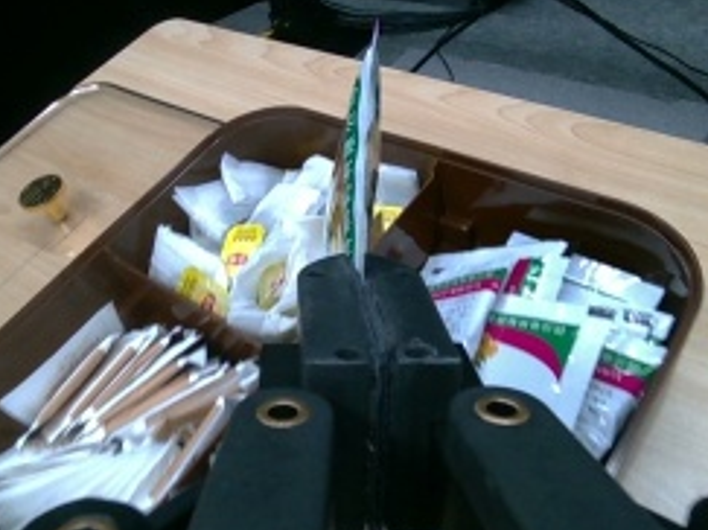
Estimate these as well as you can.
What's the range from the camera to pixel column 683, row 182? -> 34.8 centimetres
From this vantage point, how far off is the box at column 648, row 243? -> 26.4 centimetres
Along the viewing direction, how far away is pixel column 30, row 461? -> 26.0 centimetres
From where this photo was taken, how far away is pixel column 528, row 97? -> 143.4 centimetres
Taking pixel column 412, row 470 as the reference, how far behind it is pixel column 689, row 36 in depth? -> 136.5 centimetres
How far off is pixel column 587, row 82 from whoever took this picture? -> 142.4 centimetres
